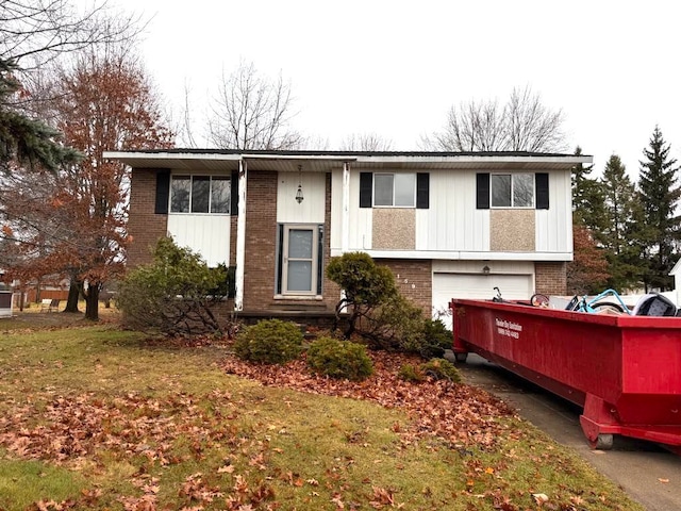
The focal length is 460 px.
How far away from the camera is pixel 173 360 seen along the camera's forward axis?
27.0 feet

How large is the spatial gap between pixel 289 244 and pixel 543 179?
7330 millimetres

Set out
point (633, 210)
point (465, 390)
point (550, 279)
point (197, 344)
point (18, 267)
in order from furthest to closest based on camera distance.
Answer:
point (633, 210)
point (18, 267)
point (550, 279)
point (197, 344)
point (465, 390)

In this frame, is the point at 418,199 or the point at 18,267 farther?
the point at 18,267

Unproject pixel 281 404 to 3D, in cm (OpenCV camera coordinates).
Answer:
(-73, 184, 574)

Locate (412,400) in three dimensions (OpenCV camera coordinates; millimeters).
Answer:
(992, 2006, 6387)

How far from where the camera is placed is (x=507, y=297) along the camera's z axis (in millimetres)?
13164

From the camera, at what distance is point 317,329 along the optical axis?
11.2 metres

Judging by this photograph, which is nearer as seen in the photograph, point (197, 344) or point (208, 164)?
point (197, 344)

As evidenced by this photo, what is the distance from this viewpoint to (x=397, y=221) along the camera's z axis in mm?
12984

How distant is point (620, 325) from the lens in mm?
4242

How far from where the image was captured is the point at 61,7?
8.02 meters

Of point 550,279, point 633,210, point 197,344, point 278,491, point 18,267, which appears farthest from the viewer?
point 633,210

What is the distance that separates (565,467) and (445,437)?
118 centimetres

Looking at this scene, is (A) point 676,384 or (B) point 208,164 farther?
(B) point 208,164

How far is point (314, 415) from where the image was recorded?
17.6 feet

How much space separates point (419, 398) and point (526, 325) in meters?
1.81

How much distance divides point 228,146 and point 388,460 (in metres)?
26.2

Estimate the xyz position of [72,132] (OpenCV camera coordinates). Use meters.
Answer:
(-10.06, -4.62, 17.38)

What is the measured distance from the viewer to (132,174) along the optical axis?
1346cm

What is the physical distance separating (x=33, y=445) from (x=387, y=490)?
317 centimetres

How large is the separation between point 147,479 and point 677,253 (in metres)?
42.0

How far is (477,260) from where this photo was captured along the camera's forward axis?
13.0m
